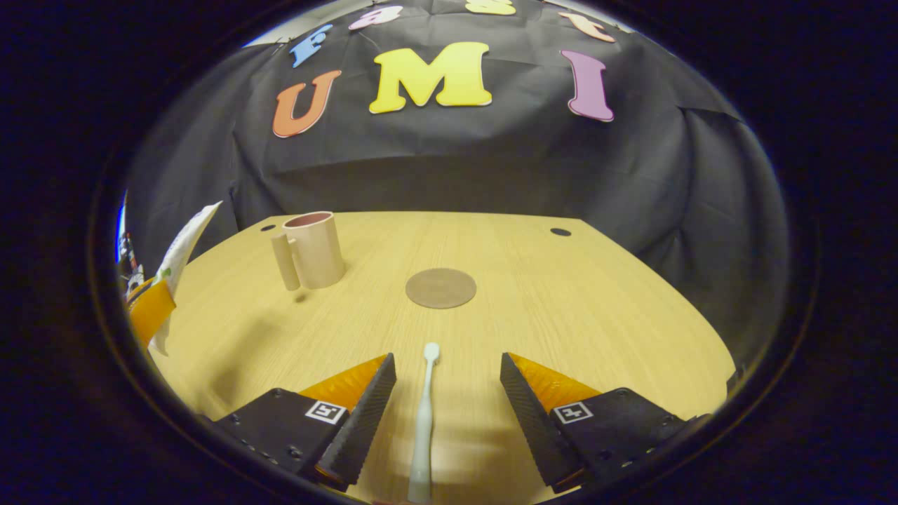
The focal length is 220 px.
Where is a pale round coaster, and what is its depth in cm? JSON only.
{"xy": [440, 288], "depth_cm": 29.0}
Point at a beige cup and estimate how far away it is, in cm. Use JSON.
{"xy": [306, 244], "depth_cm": 24.5}
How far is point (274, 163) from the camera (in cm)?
58.0
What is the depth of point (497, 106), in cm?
47.3
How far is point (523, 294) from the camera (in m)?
0.282
